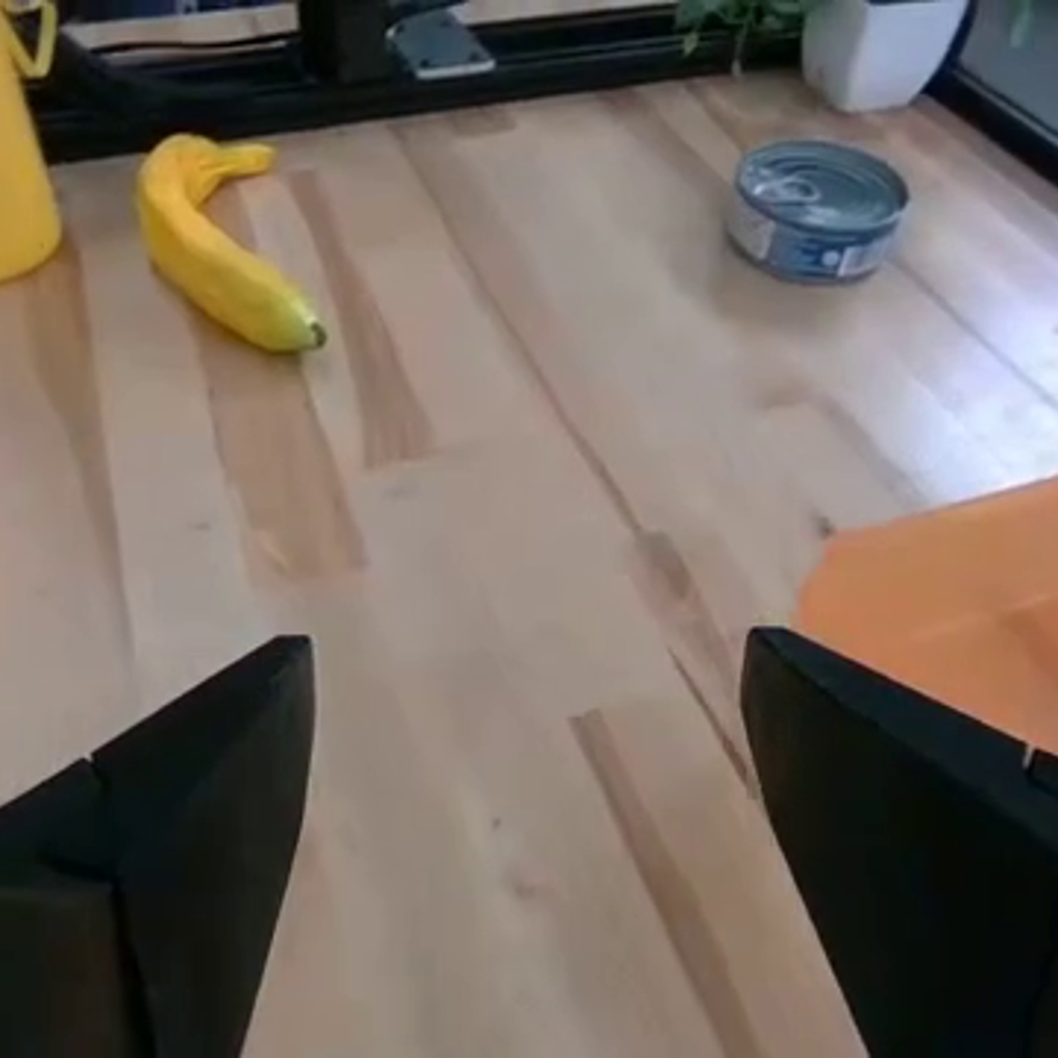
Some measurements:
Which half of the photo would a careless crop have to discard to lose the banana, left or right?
Left
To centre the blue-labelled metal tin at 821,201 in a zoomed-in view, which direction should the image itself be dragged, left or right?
Left
